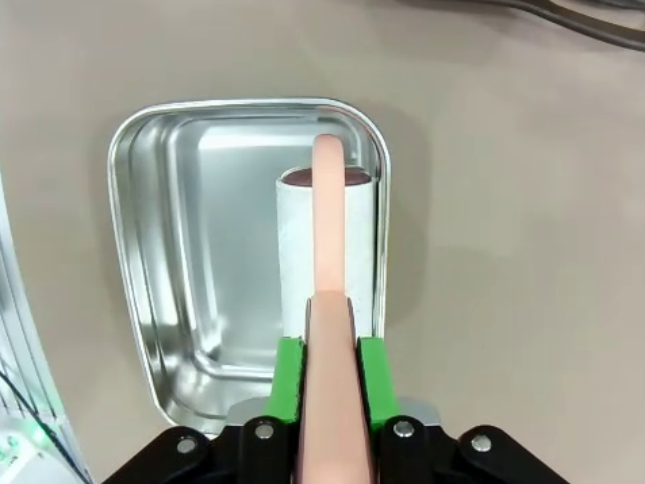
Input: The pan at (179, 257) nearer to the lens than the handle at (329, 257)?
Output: No.
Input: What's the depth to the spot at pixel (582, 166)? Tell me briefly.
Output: In this image, the depth of the spot at pixel (582, 166) is roughly 0.249 m.
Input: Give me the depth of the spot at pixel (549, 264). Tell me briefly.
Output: The estimated depth of the spot at pixel (549, 264) from the camera is 0.271 m.
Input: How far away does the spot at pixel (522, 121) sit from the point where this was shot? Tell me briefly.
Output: The distance between the lens and the spot at pixel (522, 121) is 0.243 m.
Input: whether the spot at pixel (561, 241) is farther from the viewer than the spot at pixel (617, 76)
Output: Yes.
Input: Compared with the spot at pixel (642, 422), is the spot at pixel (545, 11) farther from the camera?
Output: No.
